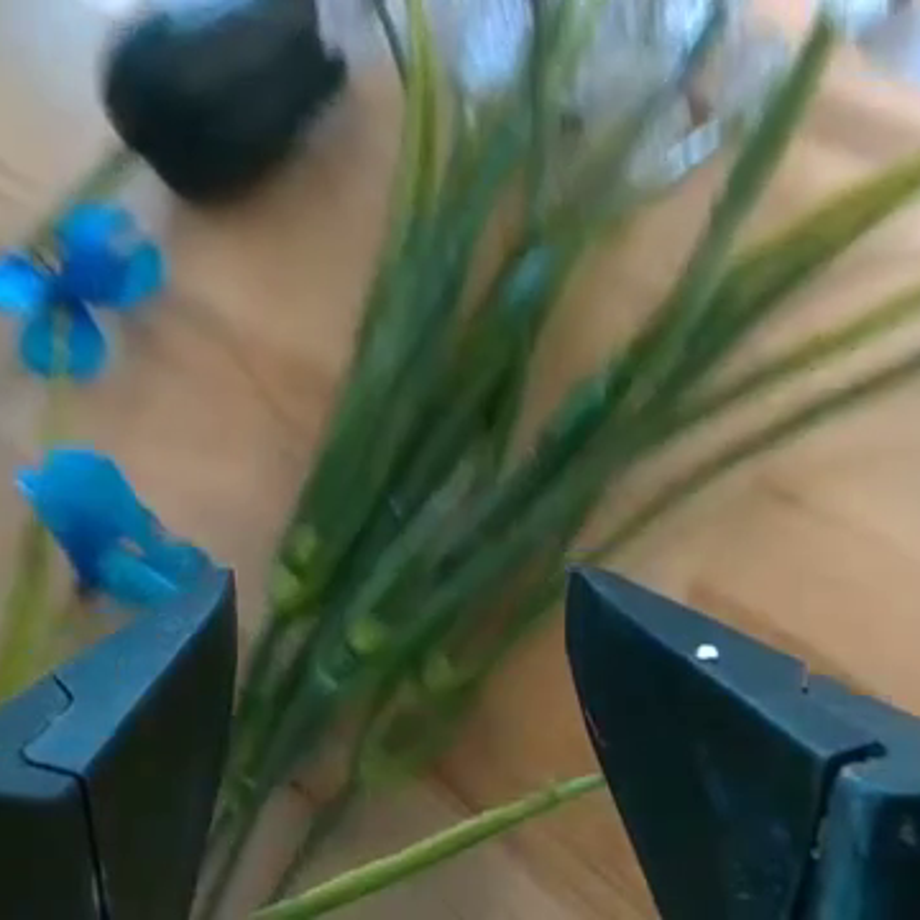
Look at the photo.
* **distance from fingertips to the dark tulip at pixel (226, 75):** 0.099 meters
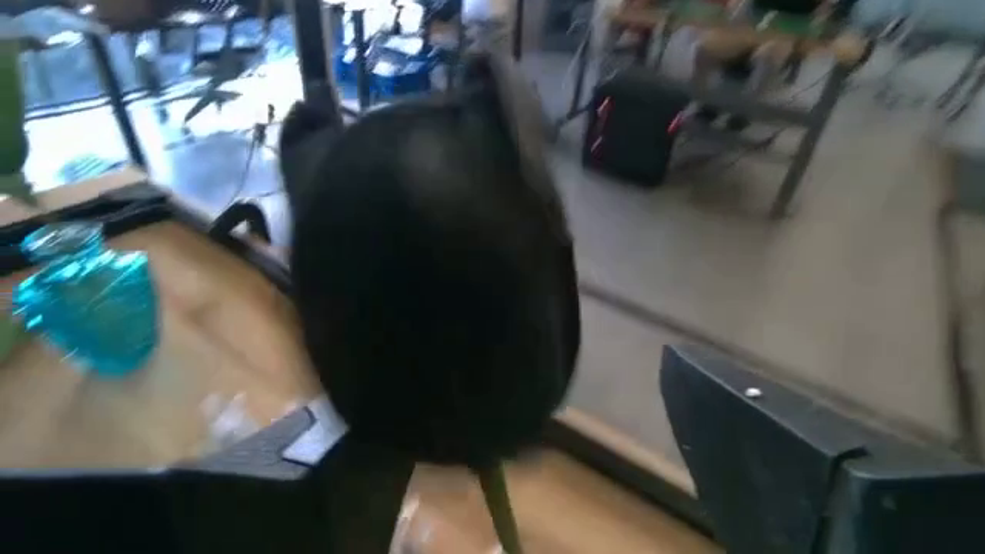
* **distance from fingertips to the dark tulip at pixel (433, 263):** 0.053 meters
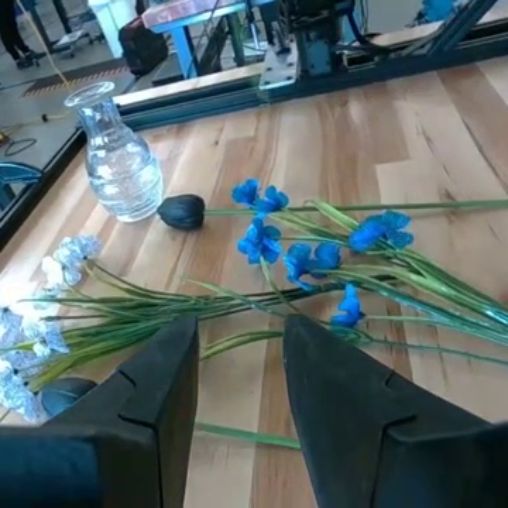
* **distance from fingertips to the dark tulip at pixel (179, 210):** 0.328 meters
